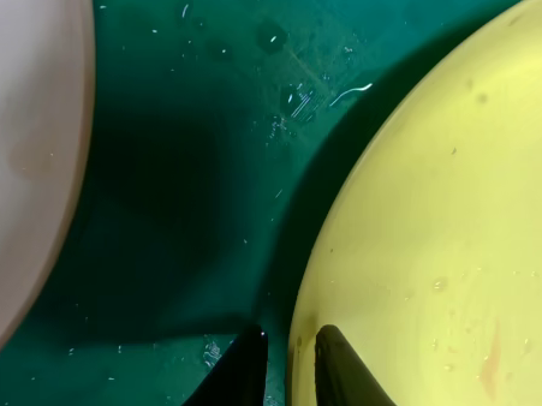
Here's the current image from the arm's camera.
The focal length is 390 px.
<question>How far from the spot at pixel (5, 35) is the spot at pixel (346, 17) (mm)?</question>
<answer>~73 mm</answer>
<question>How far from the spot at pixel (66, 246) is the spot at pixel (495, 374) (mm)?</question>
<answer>~121 mm</answer>
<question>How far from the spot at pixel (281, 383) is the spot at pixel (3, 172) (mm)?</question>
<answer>~82 mm</answer>
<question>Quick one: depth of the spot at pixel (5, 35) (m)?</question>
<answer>~0.080 m</answer>
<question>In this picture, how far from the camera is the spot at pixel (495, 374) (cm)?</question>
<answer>~10.9 cm</answer>
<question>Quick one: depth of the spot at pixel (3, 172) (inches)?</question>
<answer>~3.3 in</answer>
